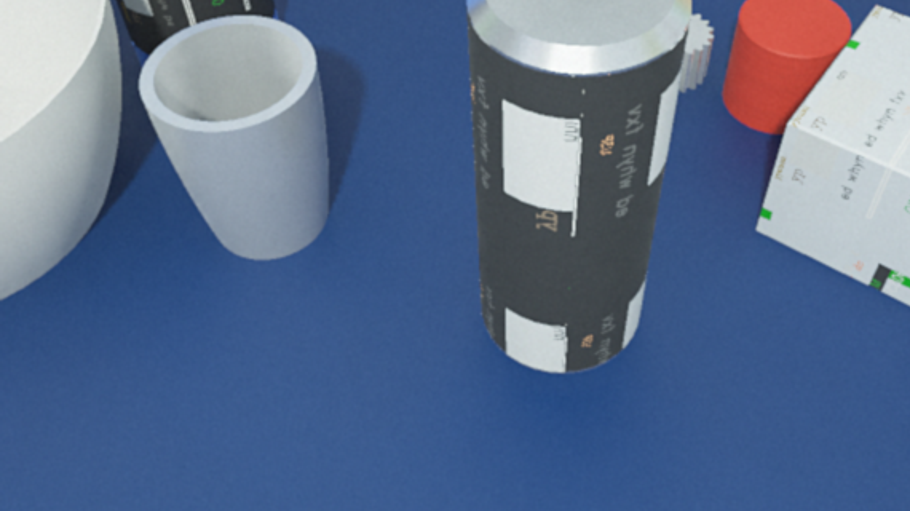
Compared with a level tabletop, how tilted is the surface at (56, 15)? 73 deg
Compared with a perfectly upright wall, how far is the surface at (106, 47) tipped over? 5 deg
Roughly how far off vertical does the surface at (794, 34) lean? 90 deg
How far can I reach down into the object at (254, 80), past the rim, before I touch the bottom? 2.6 inches
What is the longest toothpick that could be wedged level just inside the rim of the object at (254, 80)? 1.8 inches
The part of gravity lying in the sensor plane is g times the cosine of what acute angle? 52 deg
